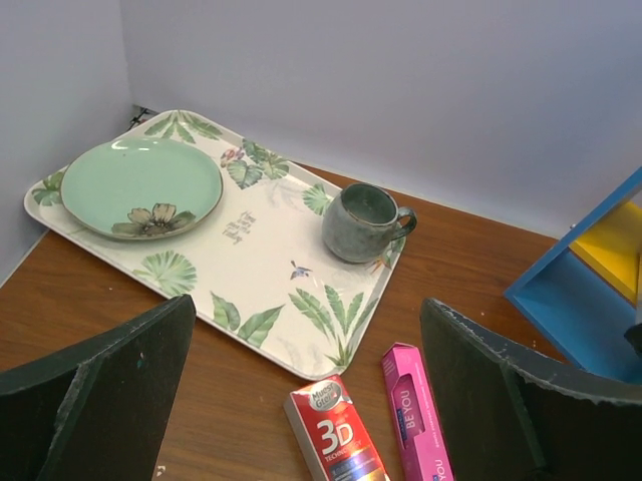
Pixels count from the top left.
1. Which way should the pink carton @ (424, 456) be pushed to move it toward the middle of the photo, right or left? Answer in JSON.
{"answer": "left"}
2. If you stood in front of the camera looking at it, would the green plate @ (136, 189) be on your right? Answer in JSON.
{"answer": "yes"}
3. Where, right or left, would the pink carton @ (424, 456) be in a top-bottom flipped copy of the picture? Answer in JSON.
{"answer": "right"}
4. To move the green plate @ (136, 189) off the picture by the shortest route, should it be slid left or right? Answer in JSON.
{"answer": "left"}
